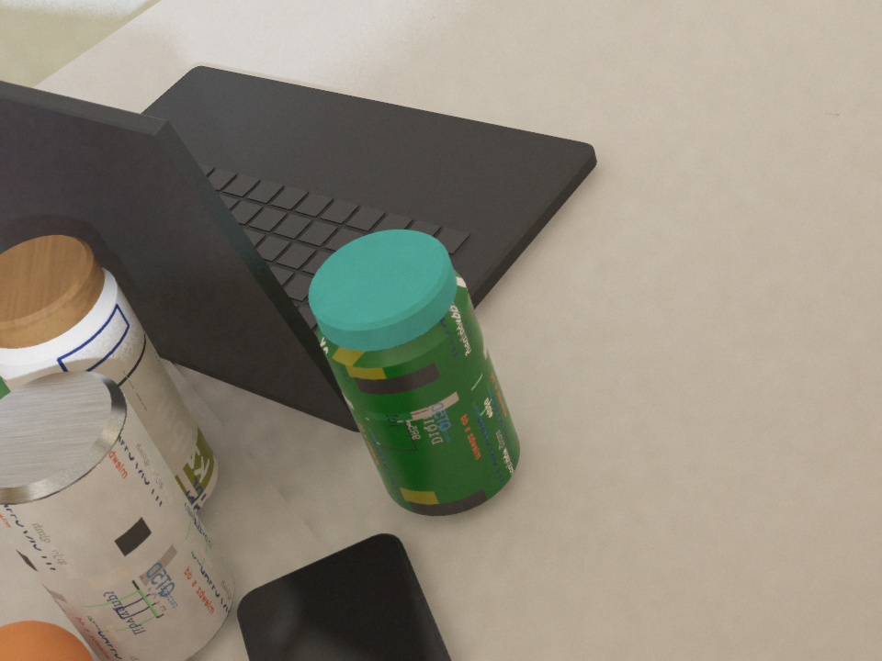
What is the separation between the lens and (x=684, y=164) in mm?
740

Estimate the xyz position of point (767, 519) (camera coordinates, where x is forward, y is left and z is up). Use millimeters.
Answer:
(564, -131, -76)

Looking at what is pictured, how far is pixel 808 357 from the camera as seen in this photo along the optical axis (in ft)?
2.034

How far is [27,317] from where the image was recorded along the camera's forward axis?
1.810 feet

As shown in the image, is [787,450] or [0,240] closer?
[787,450]

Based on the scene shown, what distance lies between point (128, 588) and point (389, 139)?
345mm

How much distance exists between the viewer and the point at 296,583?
592 mm

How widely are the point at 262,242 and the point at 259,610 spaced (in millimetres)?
244

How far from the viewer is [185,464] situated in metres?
0.627

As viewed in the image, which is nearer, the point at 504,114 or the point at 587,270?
the point at 587,270

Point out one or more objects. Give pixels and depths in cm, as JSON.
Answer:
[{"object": "can", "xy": [107, 521], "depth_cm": 52.6}, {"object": "laptop", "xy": [283, 197], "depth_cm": 78.9}]

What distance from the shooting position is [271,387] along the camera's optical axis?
0.672m

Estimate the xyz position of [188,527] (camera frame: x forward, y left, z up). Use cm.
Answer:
(56.7, 10.1, -7.9)

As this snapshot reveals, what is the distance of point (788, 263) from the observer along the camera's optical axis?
666 millimetres

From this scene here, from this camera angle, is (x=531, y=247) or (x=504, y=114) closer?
(x=531, y=247)

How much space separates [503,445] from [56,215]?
0.229 m

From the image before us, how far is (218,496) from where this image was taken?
2.142ft

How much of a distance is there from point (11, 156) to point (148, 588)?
0.652ft
